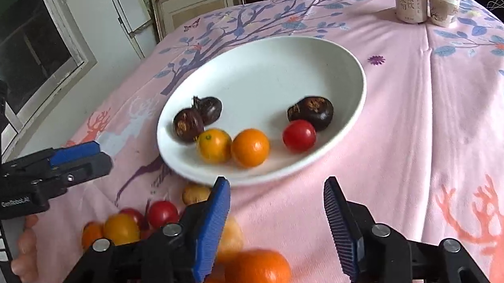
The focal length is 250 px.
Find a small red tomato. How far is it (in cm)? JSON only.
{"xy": [298, 135], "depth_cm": 22.8}
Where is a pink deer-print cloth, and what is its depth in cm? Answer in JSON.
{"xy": [478, 148], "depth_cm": 18.3}
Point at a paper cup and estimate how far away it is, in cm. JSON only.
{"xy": [442, 0], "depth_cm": 32.5}
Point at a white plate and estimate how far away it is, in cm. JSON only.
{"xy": [268, 72], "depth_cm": 36.1}
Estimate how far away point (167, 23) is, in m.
1.39
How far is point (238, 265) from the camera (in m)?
0.14
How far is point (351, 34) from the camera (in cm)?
40.7
